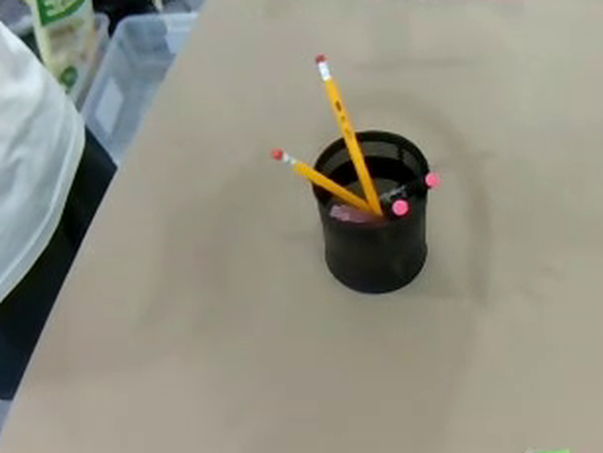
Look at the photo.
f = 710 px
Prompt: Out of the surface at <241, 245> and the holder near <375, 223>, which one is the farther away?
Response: the surface at <241, 245>

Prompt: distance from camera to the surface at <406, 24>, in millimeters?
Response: 719 mm

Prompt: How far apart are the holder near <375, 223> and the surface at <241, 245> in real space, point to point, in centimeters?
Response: 15.7 cm

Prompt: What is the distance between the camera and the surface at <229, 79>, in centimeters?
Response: 70.4 cm

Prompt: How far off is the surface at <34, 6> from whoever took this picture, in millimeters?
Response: 1803 mm

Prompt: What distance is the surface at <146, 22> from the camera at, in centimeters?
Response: 193.6 cm

